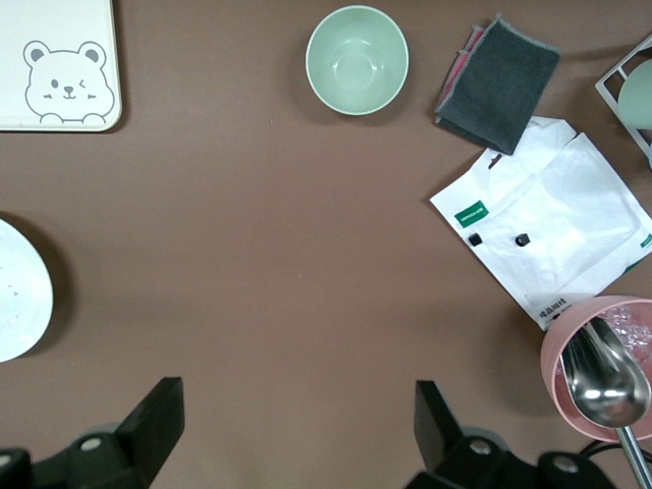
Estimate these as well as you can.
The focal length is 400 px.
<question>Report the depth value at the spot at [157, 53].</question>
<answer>Looks like 50.3 centimeters.</answer>
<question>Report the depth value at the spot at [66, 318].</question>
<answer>Looks like 57.6 centimeters.</answer>
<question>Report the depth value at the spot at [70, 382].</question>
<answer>Looks like 59.8 centimeters.</answer>
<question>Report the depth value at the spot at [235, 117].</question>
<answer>Looks like 51.9 centimeters.</answer>
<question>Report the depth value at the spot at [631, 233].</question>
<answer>Looks like 53.9 centimeters.</answer>
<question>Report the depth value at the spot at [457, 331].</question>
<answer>Looks like 57.8 centimeters.</answer>
